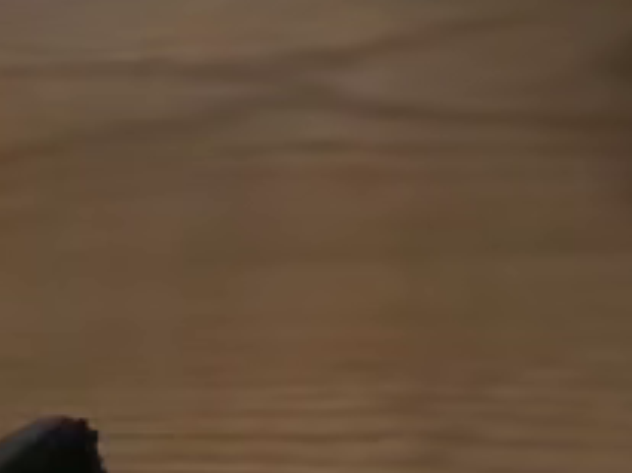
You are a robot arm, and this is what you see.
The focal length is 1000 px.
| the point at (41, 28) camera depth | 678 mm |
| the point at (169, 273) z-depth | 577 mm |
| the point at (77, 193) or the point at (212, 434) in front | the point at (212, 434) |
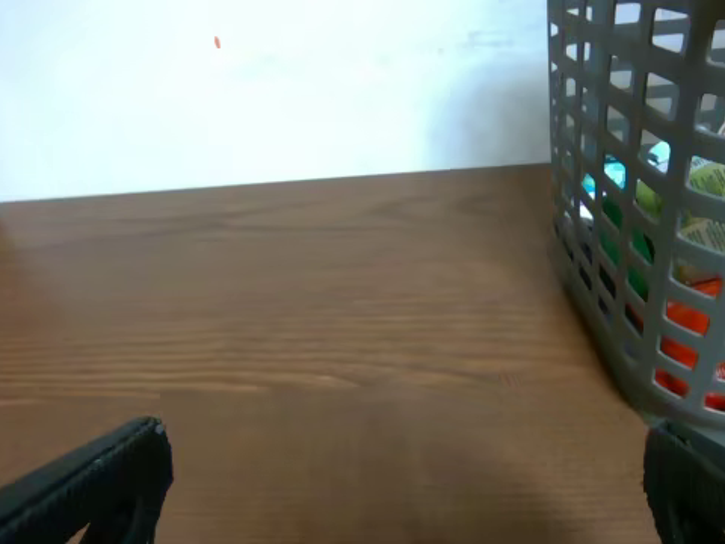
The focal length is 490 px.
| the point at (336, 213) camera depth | 541 mm |
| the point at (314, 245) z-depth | 490 mm |
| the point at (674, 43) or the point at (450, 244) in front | the point at (674, 43) |
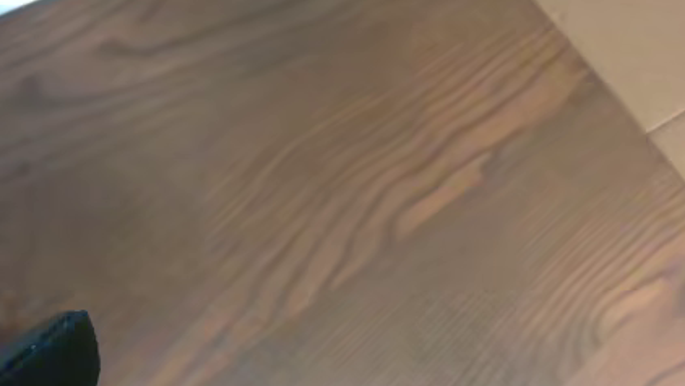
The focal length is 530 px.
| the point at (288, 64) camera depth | 490 mm |
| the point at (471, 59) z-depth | 506 mm |
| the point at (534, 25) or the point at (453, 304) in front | the point at (453, 304) |
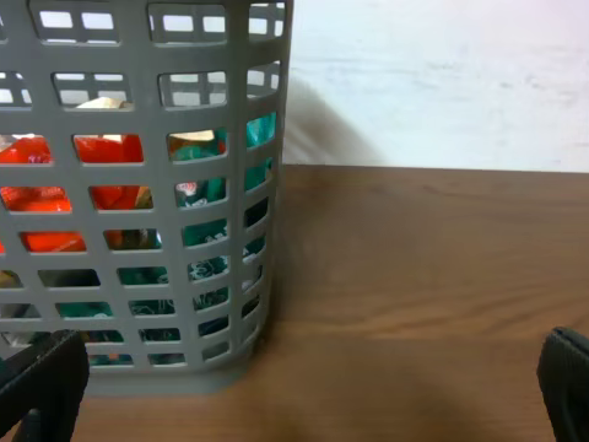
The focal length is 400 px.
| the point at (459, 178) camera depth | 584 mm |
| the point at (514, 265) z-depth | 402 mm |
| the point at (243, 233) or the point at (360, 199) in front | the point at (243, 233) |
